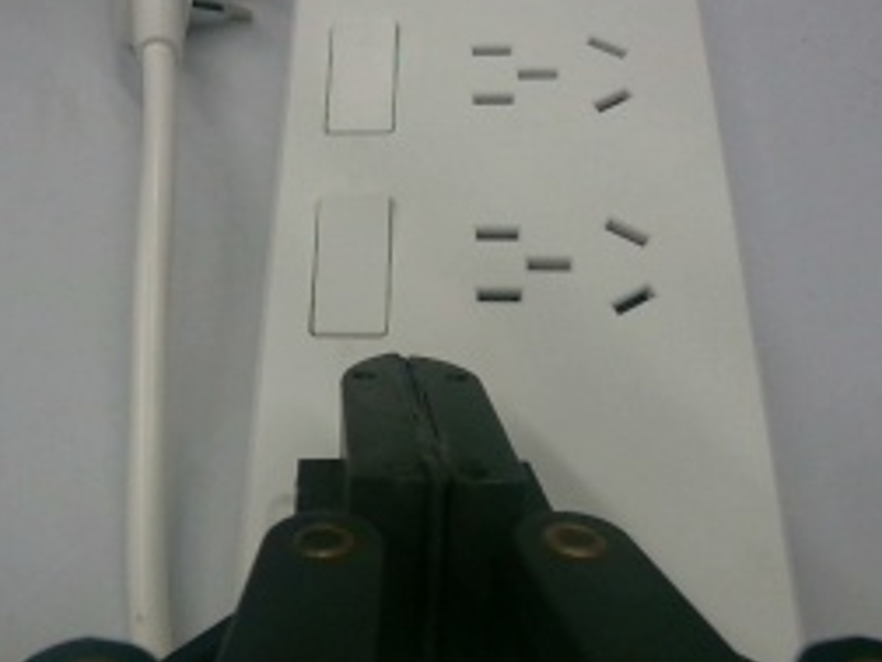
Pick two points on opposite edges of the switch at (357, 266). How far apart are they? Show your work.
Actual size ≈ 1.3 cm
Edges: (316, 266), (390, 266)
Size in the image = 390 − 316 = 74 px
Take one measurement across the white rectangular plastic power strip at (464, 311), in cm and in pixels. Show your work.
Actual size ≈ 8.2 cm
Edges: (267, 311), (743, 311)
Size in the image = 743 − 267 = 476 px
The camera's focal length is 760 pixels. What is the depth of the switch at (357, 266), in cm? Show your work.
Depth = focal length × actual size ÷ size in the image = 760 × 1.3 ÷ 74 = 13.4 cm
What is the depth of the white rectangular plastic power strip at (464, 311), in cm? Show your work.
Depth = focal length × actual size ÷ size in the image = 760 × 8.2 ÷ 476 = 13.1 cm
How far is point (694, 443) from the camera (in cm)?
12.2
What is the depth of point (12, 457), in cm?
15.7
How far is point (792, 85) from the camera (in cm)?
17.6
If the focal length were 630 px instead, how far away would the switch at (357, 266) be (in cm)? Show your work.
Depth = focal length × actual size ÷ size in the image = 630 × 1.3 ÷ 74 = 11.1 cm
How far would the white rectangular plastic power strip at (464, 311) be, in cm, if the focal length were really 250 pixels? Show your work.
Depth = focal length × actual size ÷ size in the image = 250 × 8.2 ÷ 476 = 4.3 cm
